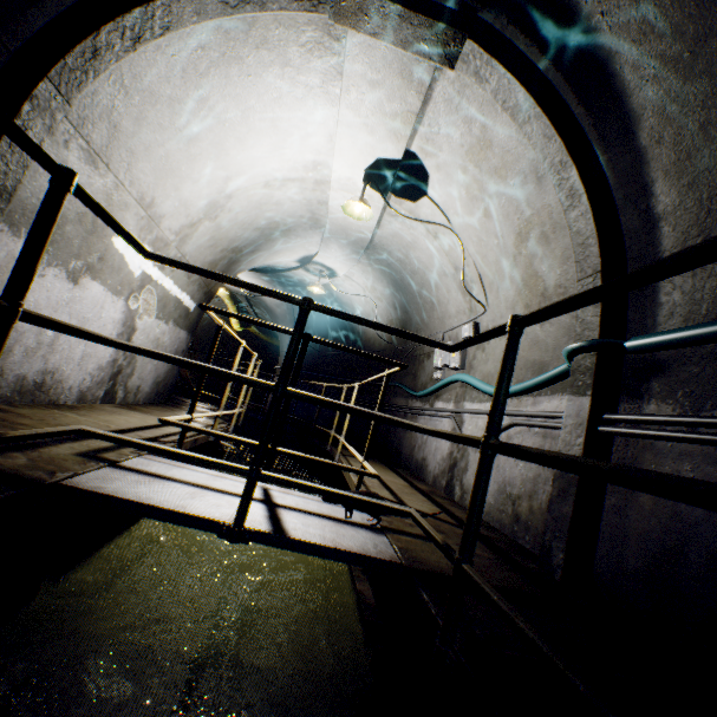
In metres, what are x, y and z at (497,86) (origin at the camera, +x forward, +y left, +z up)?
(3.00, -1.11, 2.16)

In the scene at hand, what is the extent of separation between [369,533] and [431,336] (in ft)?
16.4

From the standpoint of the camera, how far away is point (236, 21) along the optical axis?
124 inches

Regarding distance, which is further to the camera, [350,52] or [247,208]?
[247,208]

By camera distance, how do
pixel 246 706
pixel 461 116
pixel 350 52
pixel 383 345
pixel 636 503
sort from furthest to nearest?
pixel 383 345, pixel 461 116, pixel 350 52, pixel 636 503, pixel 246 706

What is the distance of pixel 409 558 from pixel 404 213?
15.9 ft

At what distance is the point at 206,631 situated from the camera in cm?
260

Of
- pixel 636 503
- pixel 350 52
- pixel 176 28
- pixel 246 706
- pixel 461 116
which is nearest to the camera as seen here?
pixel 246 706

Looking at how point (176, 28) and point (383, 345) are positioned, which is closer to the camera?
point (176, 28)

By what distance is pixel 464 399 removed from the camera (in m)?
5.32

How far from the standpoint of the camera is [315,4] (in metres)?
2.90

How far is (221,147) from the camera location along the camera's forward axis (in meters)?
4.39

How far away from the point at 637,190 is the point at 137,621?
4521mm

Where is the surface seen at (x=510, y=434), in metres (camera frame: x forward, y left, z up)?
(3.92, -1.60, -0.79)

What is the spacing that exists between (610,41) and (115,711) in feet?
15.6

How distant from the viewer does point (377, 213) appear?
5.81 metres

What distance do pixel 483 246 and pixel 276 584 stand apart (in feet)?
14.3

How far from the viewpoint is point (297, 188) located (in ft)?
18.8

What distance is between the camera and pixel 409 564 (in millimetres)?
2031

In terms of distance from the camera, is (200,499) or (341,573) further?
(341,573)

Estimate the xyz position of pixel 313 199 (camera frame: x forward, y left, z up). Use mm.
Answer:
(6048, 705, 2536)

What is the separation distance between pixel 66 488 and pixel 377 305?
7653 mm

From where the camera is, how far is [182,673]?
85.9 inches
